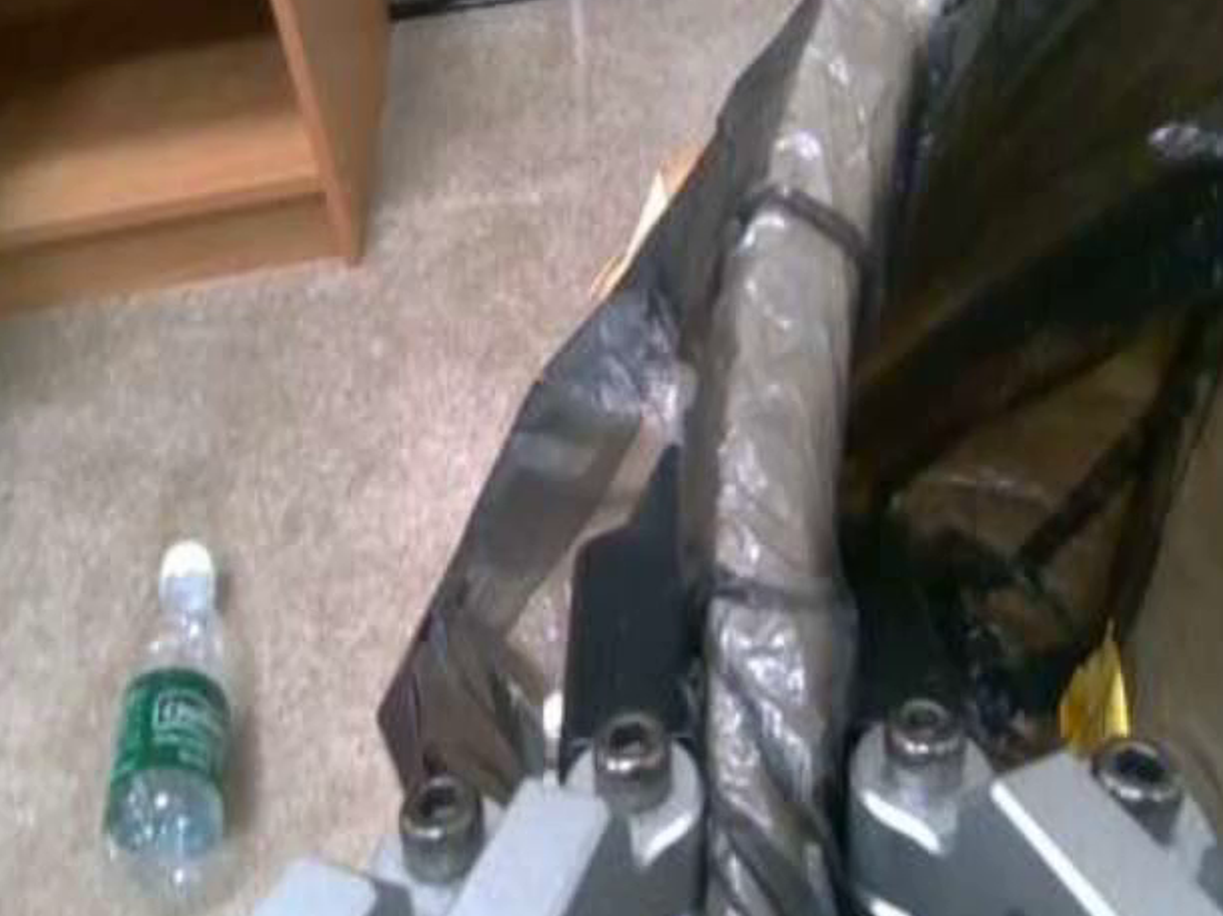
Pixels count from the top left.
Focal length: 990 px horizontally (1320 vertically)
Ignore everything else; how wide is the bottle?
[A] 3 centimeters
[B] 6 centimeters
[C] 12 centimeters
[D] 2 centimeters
[B] 6 centimeters
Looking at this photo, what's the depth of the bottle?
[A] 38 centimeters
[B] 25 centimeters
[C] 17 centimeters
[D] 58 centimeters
[D] 58 centimeters
